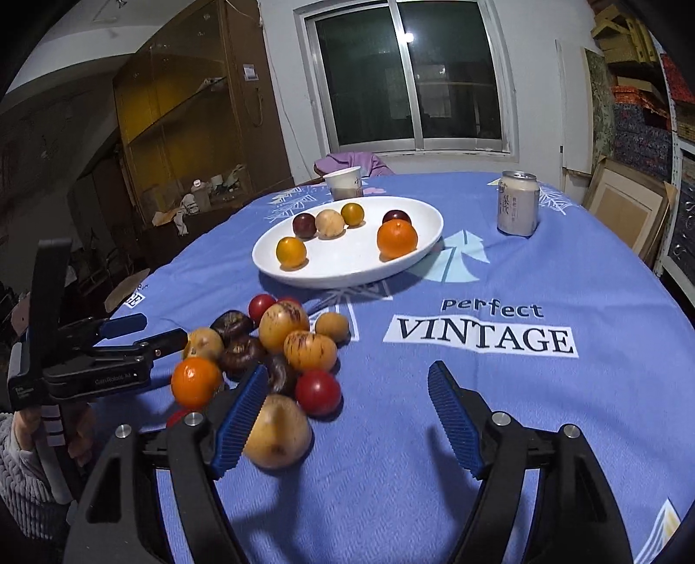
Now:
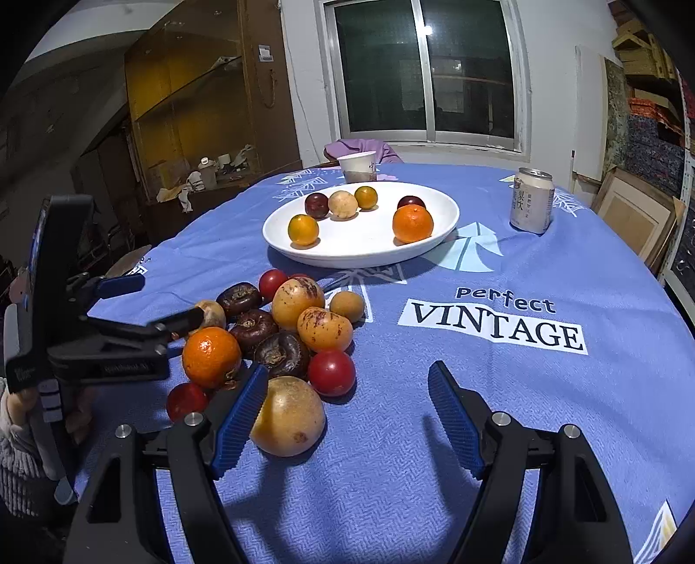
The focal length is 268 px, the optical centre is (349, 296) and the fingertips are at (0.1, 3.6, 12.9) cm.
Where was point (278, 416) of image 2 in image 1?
[268, 432]
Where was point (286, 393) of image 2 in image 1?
[275, 410]
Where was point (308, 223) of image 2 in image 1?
[295, 245]
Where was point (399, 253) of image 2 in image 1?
[385, 269]
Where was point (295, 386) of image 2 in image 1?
[283, 405]
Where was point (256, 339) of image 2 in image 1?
[246, 363]
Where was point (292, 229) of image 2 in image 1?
[280, 252]
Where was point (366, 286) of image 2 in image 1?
[353, 304]
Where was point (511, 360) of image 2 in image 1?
[497, 369]
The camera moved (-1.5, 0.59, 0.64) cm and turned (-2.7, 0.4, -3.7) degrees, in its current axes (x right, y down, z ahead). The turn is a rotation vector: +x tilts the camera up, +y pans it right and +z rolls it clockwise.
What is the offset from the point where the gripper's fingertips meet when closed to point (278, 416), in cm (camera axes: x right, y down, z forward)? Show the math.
In image 1: (268, 432)
Lens distortion: too large to triangulate
Depth ≈ 12.2 cm
Right of the camera ≈ -3.6 cm
Down from the camera ≈ 6.1 cm
From the fingertips = (right, down, depth) - fingertips = (-3.6, 6.1, 12.2) - (0.1, 3.6, 12.9) = (-3.7, 2.5, -0.7) cm
Between the fingers? no
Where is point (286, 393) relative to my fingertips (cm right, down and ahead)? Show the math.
In image 1: (275, 410)
Lens distortion: too large to triangulate
Depth ≈ 12.9 cm
Right of the camera ≈ -3.2 cm
Down from the camera ≈ 5.0 cm
From the fingertips = (right, down, depth) - fingertips = (-3.2, 5.0, 12.9) - (0.1, 3.6, 12.9) = (-3.3, 1.4, 0.0) cm
Between the fingers? maybe
